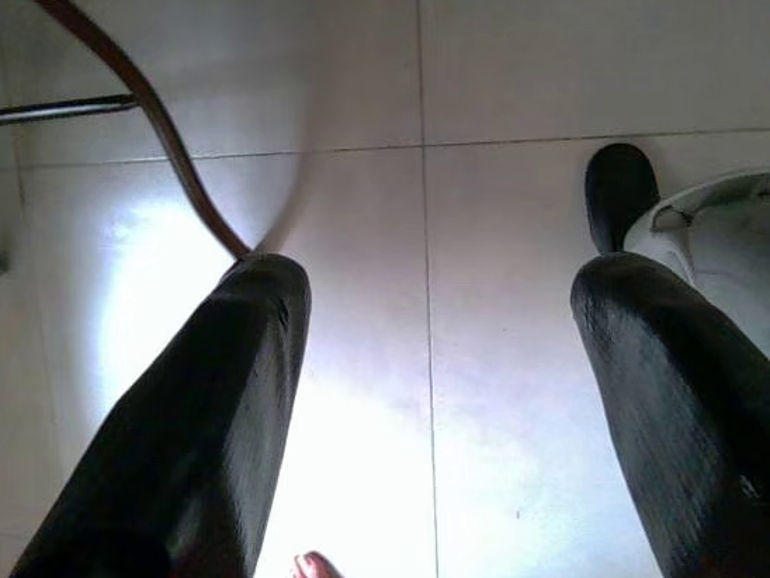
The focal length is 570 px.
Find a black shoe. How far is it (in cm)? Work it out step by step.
Location: (621, 186)
Edge pixels: (587, 202), (658, 191)
Apparent size = √((658 − 587)² + (202 − 191)²) = 72 px
Actual size ≈ 7.0 cm
Depth = focal length × actual size ÷ apparent size = 570 × 7.0 ÷ 72 = 55.4 cm
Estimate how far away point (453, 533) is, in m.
0.734
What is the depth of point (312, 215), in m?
0.711
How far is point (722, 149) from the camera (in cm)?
59.8
